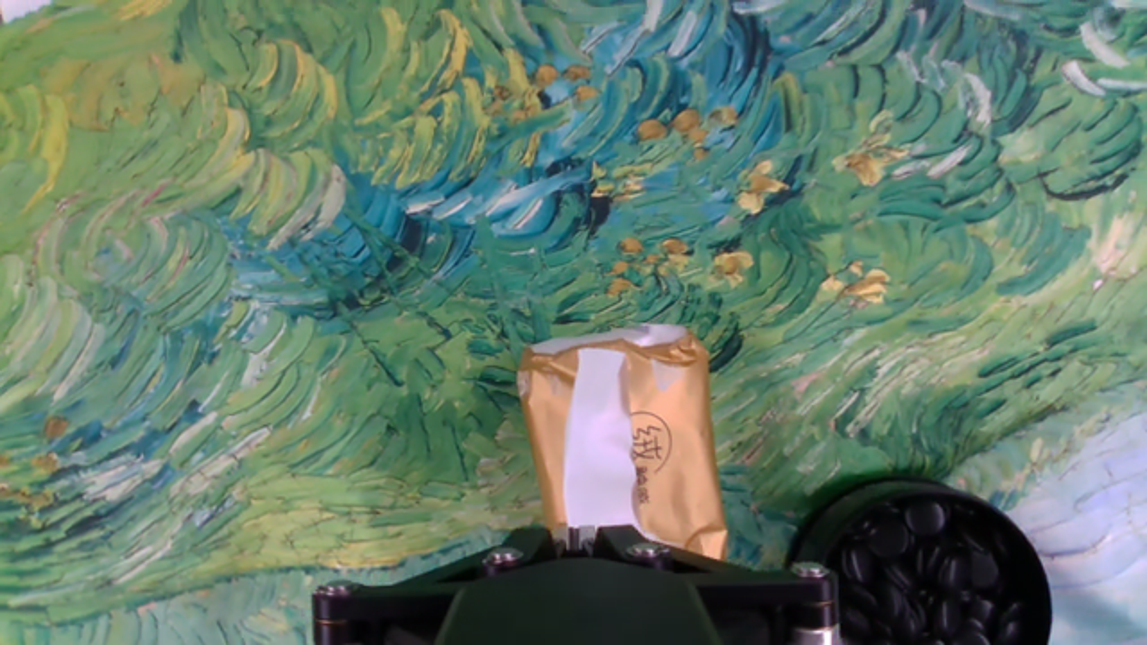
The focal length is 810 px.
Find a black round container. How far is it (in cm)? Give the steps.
Pixel: (929, 554)
Opposite edges: (818, 561), (1040, 561)
Size in the image = 1040 - 818 = 222 px
Physical size ≈ 11.4 cm
Distance from the camera = focal length × physical size / size in the image = 810 × 11.4 / 222 = 41.6 cm
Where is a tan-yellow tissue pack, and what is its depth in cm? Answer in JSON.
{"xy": [612, 386], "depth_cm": 36.9}
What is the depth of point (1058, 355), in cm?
46.3
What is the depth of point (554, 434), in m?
0.405
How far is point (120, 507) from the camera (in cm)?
44.4
